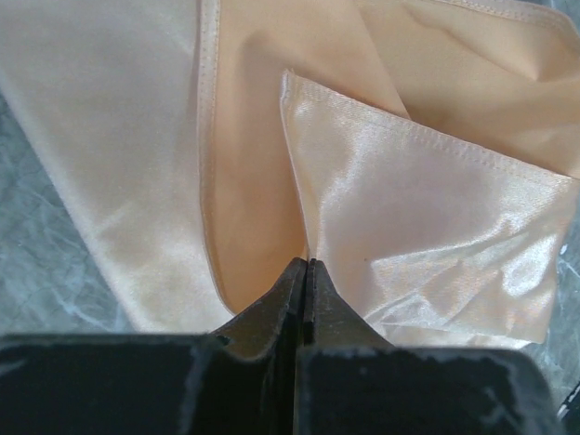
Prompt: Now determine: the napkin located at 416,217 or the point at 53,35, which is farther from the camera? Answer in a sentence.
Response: As for the napkin located at 416,217 and the point at 53,35, the farther away is the napkin located at 416,217.

